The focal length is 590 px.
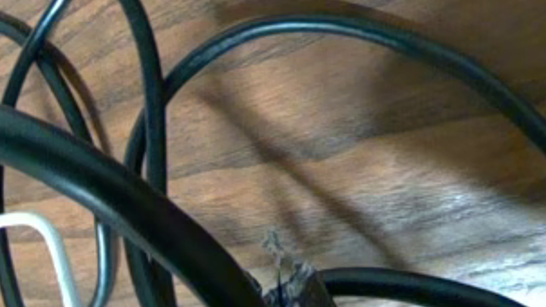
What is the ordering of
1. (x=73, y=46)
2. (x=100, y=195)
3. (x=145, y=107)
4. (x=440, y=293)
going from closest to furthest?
(x=100, y=195)
(x=440, y=293)
(x=145, y=107)
(x=73, y=46)

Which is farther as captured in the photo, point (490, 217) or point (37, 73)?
point (37, 73)

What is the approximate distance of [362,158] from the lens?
0.13 m

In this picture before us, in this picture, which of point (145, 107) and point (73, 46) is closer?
point (145, 107)

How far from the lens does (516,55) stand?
0.371 feet

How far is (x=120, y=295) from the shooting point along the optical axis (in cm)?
18.4

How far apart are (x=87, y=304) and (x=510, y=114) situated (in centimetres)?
14.3

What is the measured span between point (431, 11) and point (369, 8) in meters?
0.01

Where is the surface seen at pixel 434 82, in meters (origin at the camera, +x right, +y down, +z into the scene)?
(0.034, -0.015, 0.122)

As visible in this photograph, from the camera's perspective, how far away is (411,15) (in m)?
0.12

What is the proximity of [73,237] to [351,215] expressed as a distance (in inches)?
3.88

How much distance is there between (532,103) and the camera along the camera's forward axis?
0.372 ft

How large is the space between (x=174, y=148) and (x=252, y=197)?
0.089 ft

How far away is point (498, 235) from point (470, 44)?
39mm

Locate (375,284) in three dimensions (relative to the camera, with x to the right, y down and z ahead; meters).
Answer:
(0.022, 0.028, 0.127)

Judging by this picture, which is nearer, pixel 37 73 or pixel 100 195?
pixel 100 195

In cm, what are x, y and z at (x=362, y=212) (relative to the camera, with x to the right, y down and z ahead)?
(2.0, 1.3, 13.6)

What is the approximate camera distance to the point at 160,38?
0.516 feet

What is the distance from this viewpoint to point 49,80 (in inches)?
7.01

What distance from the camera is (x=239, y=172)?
0.498ft

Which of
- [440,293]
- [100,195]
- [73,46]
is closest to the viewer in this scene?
[100,195]

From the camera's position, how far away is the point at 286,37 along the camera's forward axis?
13.8cm

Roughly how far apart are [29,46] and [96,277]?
0.243 ft
